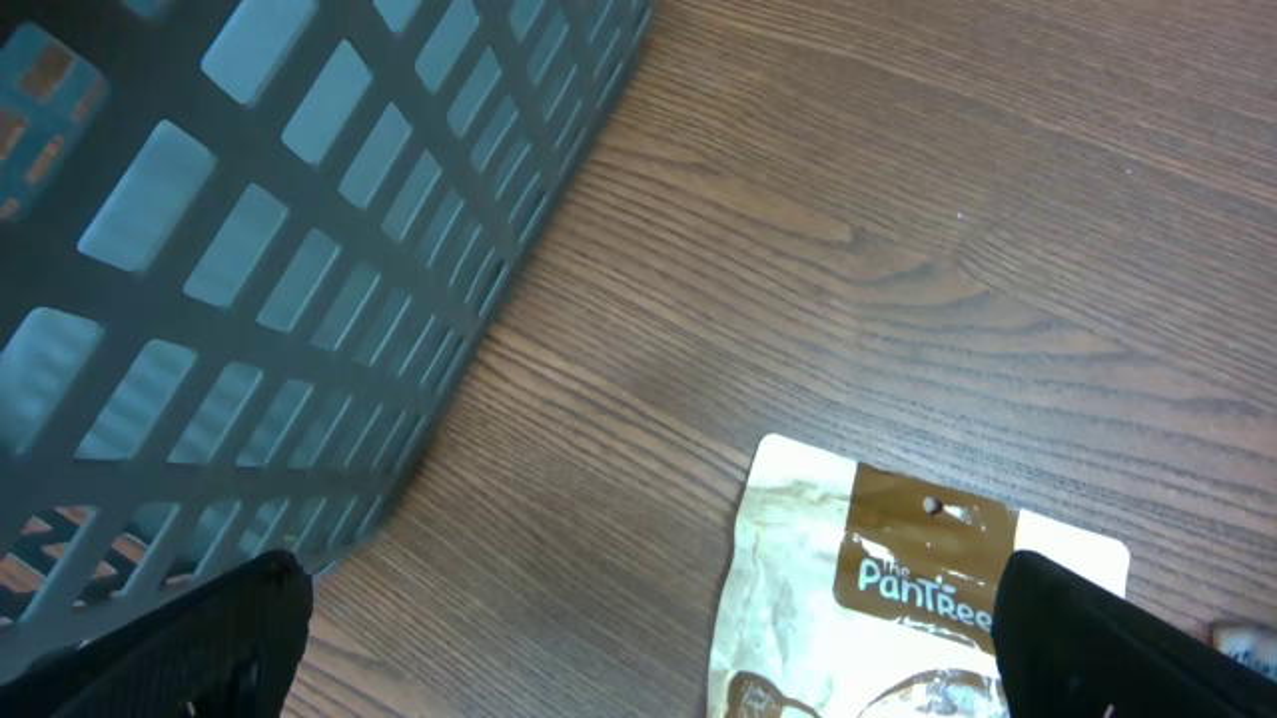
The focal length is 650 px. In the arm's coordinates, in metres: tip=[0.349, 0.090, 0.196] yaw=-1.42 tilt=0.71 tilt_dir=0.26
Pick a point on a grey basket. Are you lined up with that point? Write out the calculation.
Grey basket: at (290, 162)
Spot straight below the gripper: (682, 548)
Offset right in the picture ≈ -0.077 m
Offset up in the picture ≈ 0.085 m
Picture right, in the arm's axes = (cos(yaw), sin(yaw)) = (cos(-1.42), sin(-1.42)) = (0.150, -0.989)
Picture up, in the arm's axes = (-sin(yaw), cos(yaw)) = (0.989, 0.150)
Move = offset right * picture right + offset up * picture up = -0.077 * (0.150, -0.989) + 0.085 * (0.989, 0.150) = (0.073, 0.089) m
New position = tip + move = (0.349, 0.090) + (0.073, 0.089) = (0.422, 0.179) m
Length of the move = sqrt(0.073^2 + 0.089^2) = 0.115 m
Lined up (within 0.02 m)? 0.115 >= 0.02, so no
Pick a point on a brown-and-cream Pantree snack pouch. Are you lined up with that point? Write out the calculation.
Brown-and-cream Pantree snack pouch: at (874, 549)
Spot straight below the gripper: (682, 548)
Offset right in the picture ≈ 0.080 m
Offset up in the picture ≈ 0.000 m
Picture right, in the arm's axes = (cos(yaw), sin(yaw)) = (cos(-1.42), sin(-1.42)) = (0.150, -0.989)
Picture up, in the arm's axes = (-sin(yaw), cos(yaw)) = (0.989, 0.150)
Move = offset right * picture right + offset up * picture up = 0.080 * (0.150, -0.989) + 0.000 * (0.989, 0.150) = (0.012, -0.079) m
New position = tip + move = (0.349, 0.090) + (0.012, -0.079) = (0.361, 0.011) m
Length of the move = sqrt(0.012^2 + (-0.079)^2) = 0.080 m
Lined up (within 0.02 m)? 0.080 >= 0.02, so no
